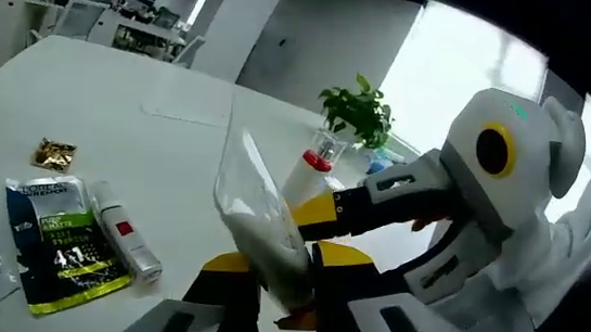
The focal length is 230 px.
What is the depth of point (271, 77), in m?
3.570
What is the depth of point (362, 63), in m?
2.681
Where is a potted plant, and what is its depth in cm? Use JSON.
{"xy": [360, 111], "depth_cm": 99.4}
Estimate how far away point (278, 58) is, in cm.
353.6
